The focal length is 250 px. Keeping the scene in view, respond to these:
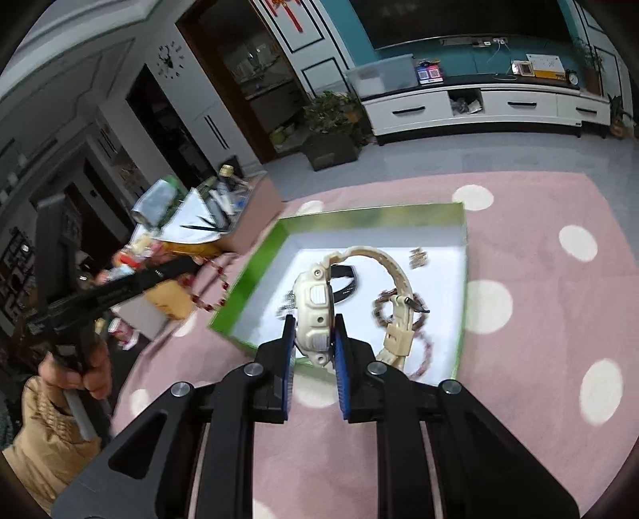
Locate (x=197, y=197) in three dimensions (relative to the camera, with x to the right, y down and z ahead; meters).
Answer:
(-0.292, -0.153, 0.544)

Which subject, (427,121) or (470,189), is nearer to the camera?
(470,189)

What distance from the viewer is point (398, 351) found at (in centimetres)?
13.4

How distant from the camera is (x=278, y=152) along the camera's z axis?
2.801 meters

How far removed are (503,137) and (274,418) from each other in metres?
1.838

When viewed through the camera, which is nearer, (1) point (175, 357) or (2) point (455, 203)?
(2) point (455, 203)

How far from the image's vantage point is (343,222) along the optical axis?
34.0cm

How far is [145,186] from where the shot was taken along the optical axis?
3081mm

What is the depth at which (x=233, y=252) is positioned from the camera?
1.695ft

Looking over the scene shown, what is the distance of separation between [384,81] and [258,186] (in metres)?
1.404

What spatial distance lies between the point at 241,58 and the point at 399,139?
11.094ft

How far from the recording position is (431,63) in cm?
112.6

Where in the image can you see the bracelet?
[208,296]

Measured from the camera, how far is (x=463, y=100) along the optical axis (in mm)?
1177

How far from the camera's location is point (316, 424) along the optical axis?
214mm

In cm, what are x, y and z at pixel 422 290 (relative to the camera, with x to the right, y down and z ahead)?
(12.6, 3.7, 27.1)

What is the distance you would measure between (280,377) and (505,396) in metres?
0.217

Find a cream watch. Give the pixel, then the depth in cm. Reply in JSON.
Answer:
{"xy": [316, 308], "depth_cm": 11.5}

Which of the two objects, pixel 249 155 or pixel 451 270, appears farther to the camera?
pixel 249 155
